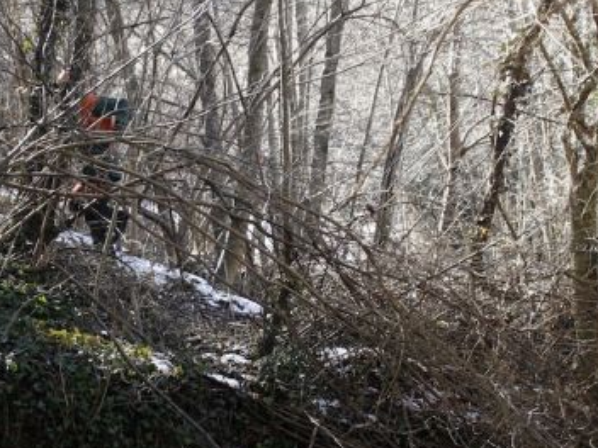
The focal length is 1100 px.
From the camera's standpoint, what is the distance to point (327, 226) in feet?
24.2

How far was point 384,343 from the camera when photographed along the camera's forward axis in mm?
7131

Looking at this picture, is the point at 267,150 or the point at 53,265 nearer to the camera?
the point at 53,265

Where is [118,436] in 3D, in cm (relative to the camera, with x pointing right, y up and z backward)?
(-107, -126, -644)

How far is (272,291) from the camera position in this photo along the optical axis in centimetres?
775

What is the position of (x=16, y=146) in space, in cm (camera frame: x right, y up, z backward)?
(-170, 47, -652)

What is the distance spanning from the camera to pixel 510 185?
11.4 metres

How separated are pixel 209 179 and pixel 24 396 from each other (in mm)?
1812

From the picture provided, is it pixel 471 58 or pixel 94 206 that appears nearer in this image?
pixel 94 206

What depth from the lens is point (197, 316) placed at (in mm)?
8571

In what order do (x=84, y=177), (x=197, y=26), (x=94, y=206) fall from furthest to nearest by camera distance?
1. (x=197, y=26)
2. (x=94, y=206)
3. (x=84, y=177)

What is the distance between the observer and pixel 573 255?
29.8ft

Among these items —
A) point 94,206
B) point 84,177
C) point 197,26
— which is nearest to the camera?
point 84,177

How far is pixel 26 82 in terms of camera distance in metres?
7.81

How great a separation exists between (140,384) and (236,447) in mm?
914

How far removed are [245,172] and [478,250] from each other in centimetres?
182

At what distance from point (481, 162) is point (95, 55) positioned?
3805 millimetres

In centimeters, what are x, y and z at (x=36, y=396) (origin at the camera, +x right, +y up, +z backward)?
(-149, -98, -614)

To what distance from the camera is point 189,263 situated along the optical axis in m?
8.51

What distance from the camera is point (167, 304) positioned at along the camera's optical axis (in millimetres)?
8342

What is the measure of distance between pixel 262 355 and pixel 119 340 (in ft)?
3.70

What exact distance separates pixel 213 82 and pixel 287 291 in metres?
3.76

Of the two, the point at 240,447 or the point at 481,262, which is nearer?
the point at 240,447
